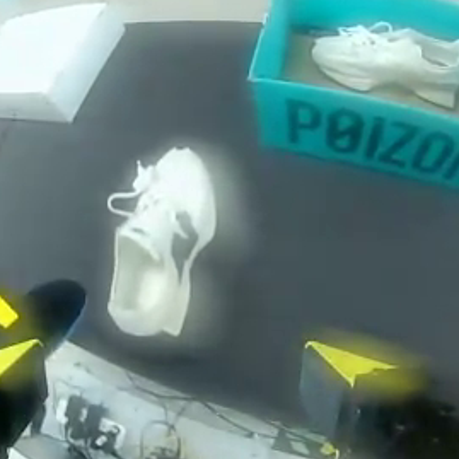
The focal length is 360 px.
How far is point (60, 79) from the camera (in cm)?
65.5
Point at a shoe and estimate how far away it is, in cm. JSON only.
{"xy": [161, 238], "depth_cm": 45.5}
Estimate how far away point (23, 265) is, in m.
0.62
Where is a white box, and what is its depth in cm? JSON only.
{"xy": [36, 72], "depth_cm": 67.7}
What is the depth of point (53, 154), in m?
0.70
